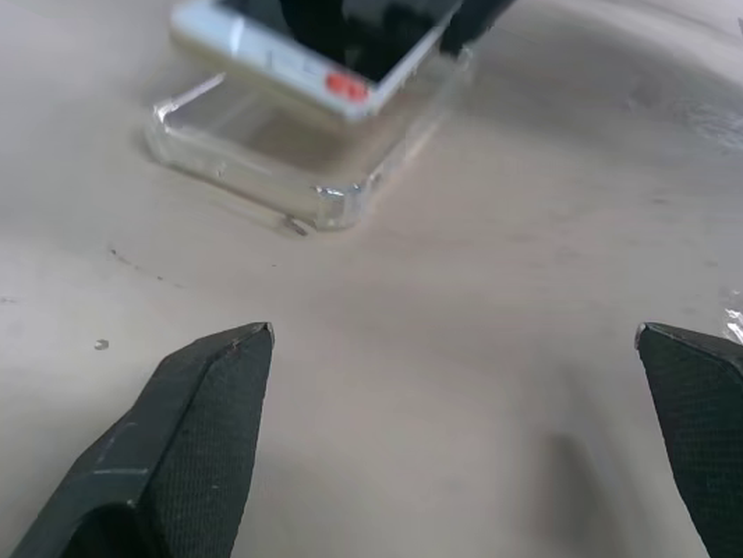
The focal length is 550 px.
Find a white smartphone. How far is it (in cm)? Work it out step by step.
Location: (351, 57)
Edge pixels: (195, 52), (430, 52)
Size in the image = 430 - 195 = 235 px
Real size ≈ 6.3 cm
Depth = focal length × real size / size in the image = 550 × 6.3 / 235 = 14.7 cm
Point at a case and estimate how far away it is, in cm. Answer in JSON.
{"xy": [319, 173], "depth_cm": 14.3}
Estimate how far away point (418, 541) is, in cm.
9.1
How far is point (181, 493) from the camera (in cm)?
6.3
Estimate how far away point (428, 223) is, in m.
0.143
